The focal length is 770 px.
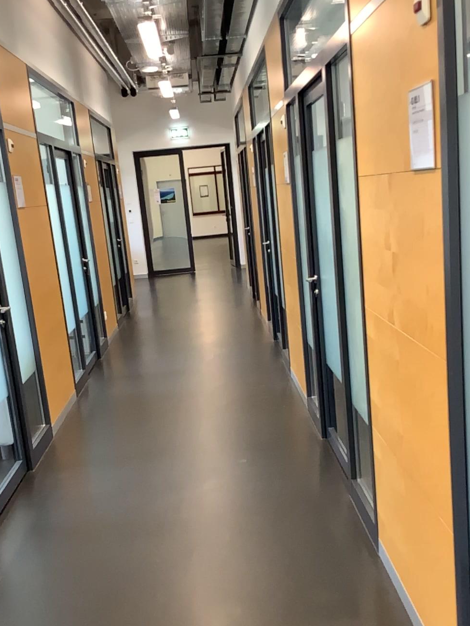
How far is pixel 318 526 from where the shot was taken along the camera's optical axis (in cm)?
355

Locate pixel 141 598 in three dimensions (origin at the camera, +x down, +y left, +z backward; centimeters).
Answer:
(114, 37, -302)

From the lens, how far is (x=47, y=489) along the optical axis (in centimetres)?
426

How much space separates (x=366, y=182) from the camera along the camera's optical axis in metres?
2.73

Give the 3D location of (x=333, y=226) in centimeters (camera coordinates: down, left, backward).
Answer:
(-47, -53, -418)

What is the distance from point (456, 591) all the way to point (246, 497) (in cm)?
182

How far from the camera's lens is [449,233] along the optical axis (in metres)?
1.95

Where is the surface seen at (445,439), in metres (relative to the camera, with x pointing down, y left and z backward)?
(0.35, -0.59, -2.12)

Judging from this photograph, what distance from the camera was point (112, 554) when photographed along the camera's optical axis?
135 inches

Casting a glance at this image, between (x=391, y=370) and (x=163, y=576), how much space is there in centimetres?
135

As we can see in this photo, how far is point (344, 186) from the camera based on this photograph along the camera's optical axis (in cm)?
405

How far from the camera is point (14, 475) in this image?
4.33m

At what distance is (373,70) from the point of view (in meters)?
2.47

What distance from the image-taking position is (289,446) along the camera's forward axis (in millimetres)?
4670
